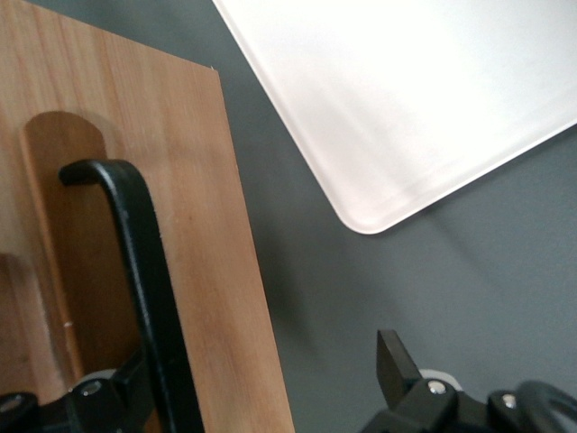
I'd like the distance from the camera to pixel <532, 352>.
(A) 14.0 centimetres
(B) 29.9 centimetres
B

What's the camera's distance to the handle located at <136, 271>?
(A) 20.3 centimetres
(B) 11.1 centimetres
B

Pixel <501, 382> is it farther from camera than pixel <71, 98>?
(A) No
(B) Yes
B

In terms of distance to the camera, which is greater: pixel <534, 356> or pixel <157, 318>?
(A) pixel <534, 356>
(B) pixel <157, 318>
A

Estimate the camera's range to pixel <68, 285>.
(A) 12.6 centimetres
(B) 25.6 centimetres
A

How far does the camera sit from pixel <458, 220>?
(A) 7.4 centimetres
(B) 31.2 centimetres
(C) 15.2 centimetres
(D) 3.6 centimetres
B

